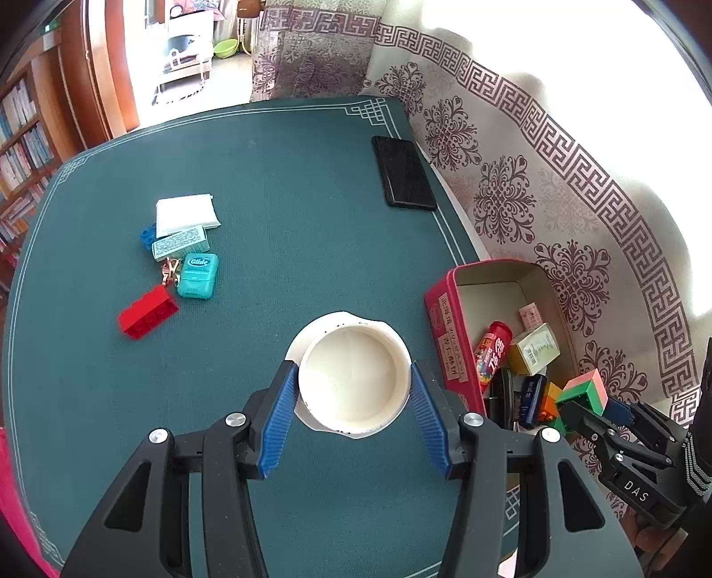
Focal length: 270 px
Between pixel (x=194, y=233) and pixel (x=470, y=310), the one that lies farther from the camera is pixel (x=470, y=310).
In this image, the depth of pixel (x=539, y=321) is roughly 30.1 cm.
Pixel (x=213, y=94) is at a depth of 178.2 cm.
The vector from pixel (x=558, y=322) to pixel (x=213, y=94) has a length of 290.0 cm.
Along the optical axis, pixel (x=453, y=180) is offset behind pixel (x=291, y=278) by 11.8 cm.
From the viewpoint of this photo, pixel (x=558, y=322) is 28.7 cm away.
